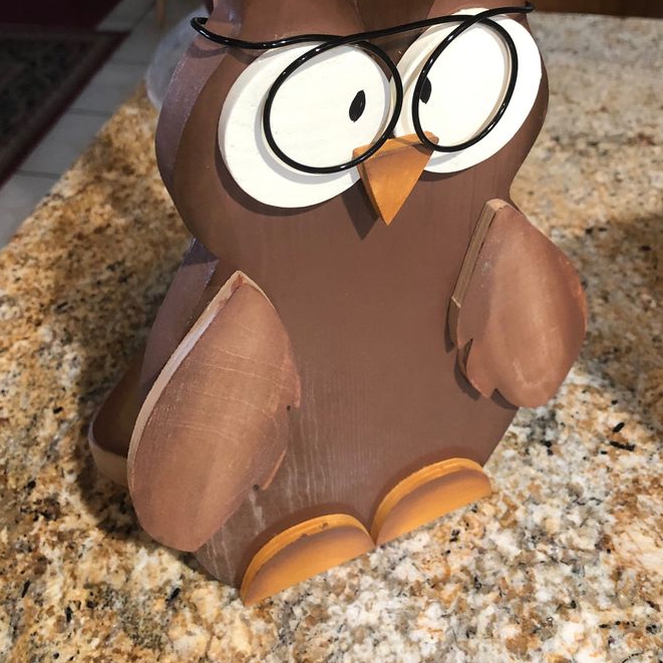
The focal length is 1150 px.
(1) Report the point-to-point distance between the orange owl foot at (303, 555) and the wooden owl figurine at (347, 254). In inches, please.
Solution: approximately 5 inches
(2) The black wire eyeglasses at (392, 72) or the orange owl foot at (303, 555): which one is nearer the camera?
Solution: the black wire eyeglasses
